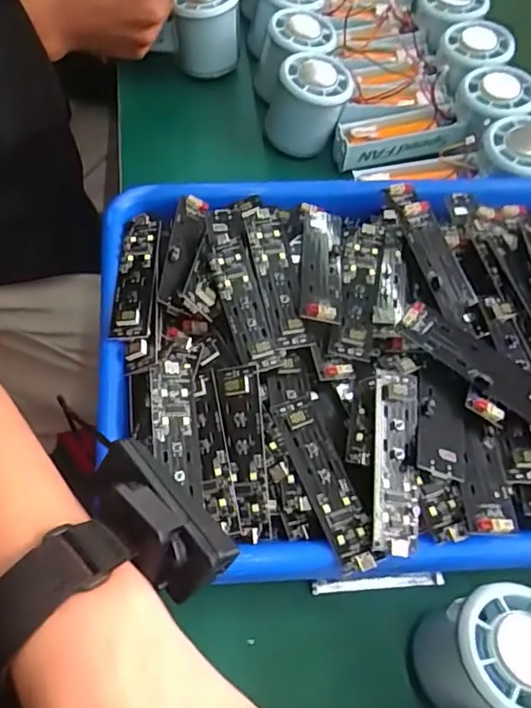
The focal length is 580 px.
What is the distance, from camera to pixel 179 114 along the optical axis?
1.824ft

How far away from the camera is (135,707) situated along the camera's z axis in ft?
0.60

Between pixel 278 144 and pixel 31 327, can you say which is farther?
pixel 31 327

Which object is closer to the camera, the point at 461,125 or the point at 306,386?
the point at 306,386

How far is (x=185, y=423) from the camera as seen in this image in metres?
0.30

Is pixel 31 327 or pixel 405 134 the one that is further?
pixel 31 327

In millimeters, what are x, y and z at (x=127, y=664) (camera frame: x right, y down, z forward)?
(-47, 105, 188)

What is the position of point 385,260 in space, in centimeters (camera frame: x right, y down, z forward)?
(7.2, -5.7, 36.3)

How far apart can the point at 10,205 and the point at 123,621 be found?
41.9 cm

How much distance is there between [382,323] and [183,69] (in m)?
0.33

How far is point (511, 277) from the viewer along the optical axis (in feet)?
1.17

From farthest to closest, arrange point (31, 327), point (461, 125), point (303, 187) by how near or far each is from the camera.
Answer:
point (31, 327), point (461, 125), point (303, 187)

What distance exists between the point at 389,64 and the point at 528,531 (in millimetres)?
394

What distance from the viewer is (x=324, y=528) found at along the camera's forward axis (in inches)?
11.46

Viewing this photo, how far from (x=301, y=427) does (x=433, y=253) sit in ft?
0.45

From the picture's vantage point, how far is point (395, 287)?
357 mm

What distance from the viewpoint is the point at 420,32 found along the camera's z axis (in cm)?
52.5

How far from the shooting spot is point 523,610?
27.7 cm

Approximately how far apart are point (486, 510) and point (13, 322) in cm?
44.4

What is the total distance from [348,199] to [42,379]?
374 millimetres

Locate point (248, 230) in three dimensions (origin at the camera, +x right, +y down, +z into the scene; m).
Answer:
(-0.012, -0.076, 0.358)

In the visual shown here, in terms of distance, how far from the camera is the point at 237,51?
1.664ft

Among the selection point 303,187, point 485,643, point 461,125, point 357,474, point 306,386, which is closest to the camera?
point 485,643
